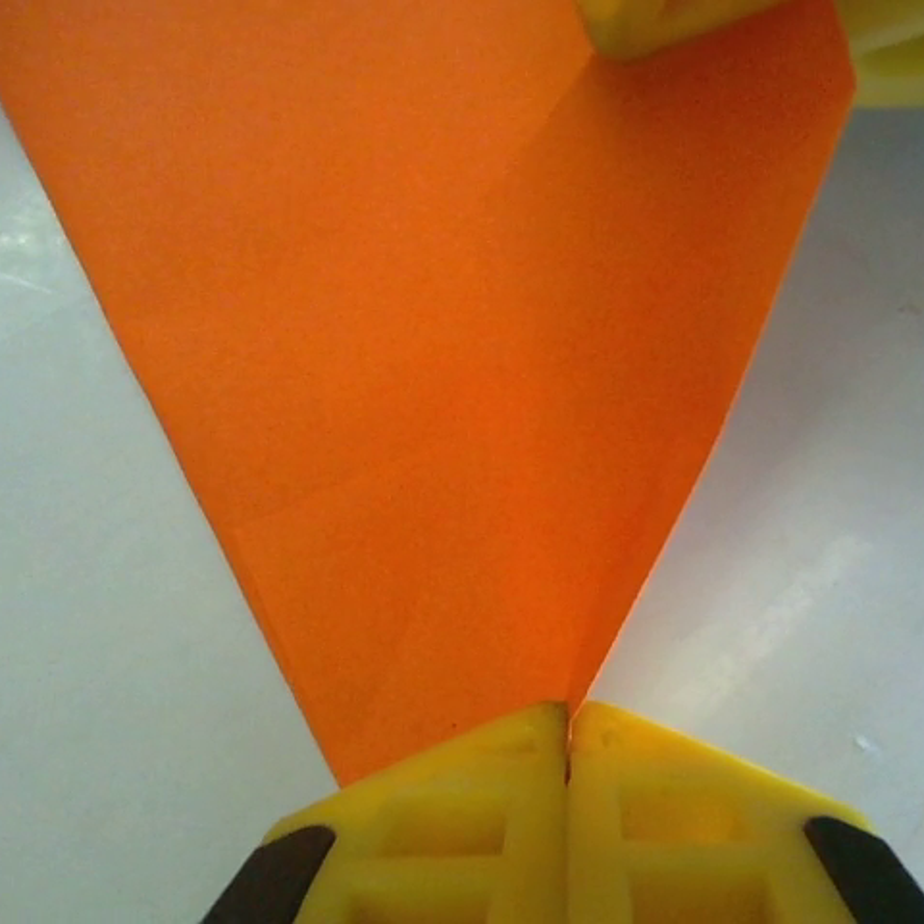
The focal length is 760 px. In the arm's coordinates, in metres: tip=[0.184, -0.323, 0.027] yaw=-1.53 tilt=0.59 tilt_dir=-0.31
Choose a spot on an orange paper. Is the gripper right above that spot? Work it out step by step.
Orange paper: pixel (461, 347)
Going straight down, the gripper lands at: (549, 719)
Error right in the picture ≈ -0.013 m
Error up in the picture ≈ 0.052 m
Picture right, in the arm's axes = (cos(yaw), sin(yaw)) = (cos(-1.53), sin(-1.53)) = (0.041, -0.999)
Picture up, in the arm's axes = (-sin(yaw), cos(yaw)) = (0.999, 0.041)
Move = error right × picture right + error up × picture up = -0.013 × (0.041, -0.999) + 0.052 × (0.999, 0.041) = (0.051, 0.015) m
New position = tip + move = (0.184, -0.323) + (0.051, 0.015) = (0.235, -0.308) m
Length of the move = √(0.051² + 0.015²) = 0.053 m
Lined up (within 0.02 m)? 0.053 ≥ 0.02, so no
